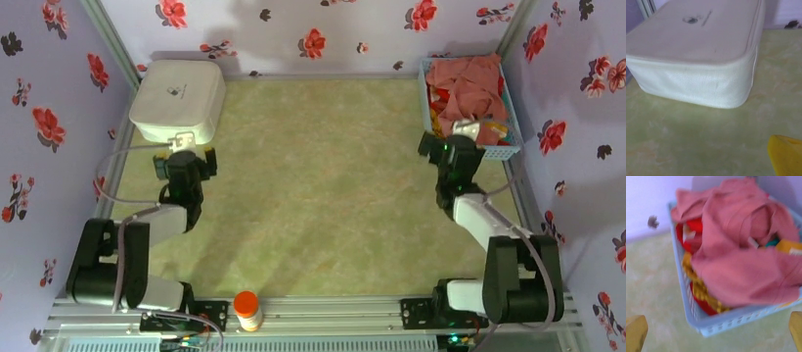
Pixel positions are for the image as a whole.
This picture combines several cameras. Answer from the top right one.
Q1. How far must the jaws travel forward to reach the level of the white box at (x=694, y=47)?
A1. The white box at (x=694, y=47) is 0.132 meters ahead.

